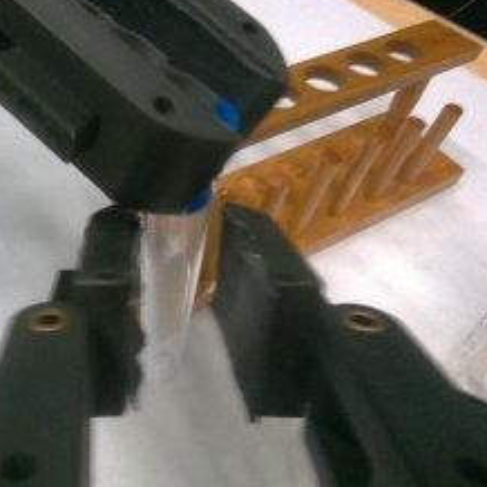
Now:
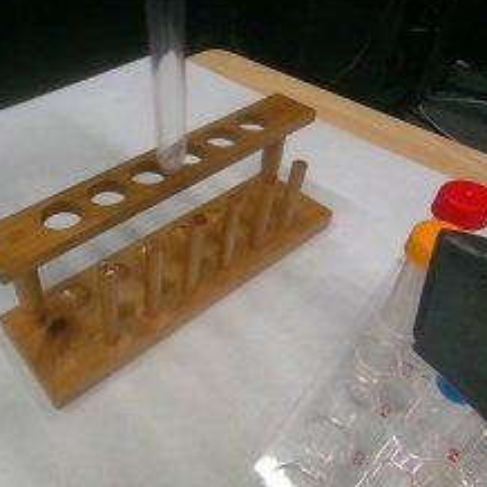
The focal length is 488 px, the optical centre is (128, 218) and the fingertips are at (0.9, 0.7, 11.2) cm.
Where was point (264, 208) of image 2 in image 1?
[399, 155]
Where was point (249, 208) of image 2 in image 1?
[382, 152]
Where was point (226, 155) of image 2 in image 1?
[368, 87]
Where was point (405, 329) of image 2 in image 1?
out of view
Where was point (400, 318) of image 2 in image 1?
out of view
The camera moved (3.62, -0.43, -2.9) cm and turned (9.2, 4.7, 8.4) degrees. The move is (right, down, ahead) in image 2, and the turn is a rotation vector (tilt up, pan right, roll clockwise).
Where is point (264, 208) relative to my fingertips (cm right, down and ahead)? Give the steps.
Match in image 1: (399, 155)
Lens distortion: small
Corrected for the turn = (399, 155) rotated by (-9.2, -4.7, -8.4) degrees = (340, 200)
Parallax in x = 340 - 264 = 76 px
Pixels from centre = 340 - 128 = 212 px
Depth = (focal length * move right - pixels from centre * move ahead) / parallax = (488 * 3.62 - 212 * (-2.9)) / 76 = (1766.56 - (-614.8)) / 76 = 2381.36 / 76 = 31.3 cm
Right of the camera = (x - centre x) * depth / focal length = (264 - 128) * 31.3 / 488 = 8.7 cm
Down from the camera = (y - centre y) * depth / focal length = (208 - 218) * 31.3 / 488 = -0.6 cm
Offset = (right, down, depth) - fingertips = (8.7, -0.6, 31.3) - (0.9, 0.7, 11.2) = (7.8, -1.3, 20.1) cm
Between the fingers? no
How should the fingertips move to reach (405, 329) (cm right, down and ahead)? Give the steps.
Match in image 1: out of view, so can't triangulate
Depth by eye: about 20.9 cm
Right of the camera = (x - centre x) * depth / focal length = (405 - 128) * 20.9 / 488 = 11.9 cm
Down from the camera = (y - centre y) * depth / focal length = (329 - 218) * 20.9 / 488 = 4.8 cm
Offset = (right, down, depth) - fingertips = (11.9, 4.8, 20.9) - (0.9, 0.7, 11.2) = (11.0, 4.1, 9.7) cm
Between the fingers? no
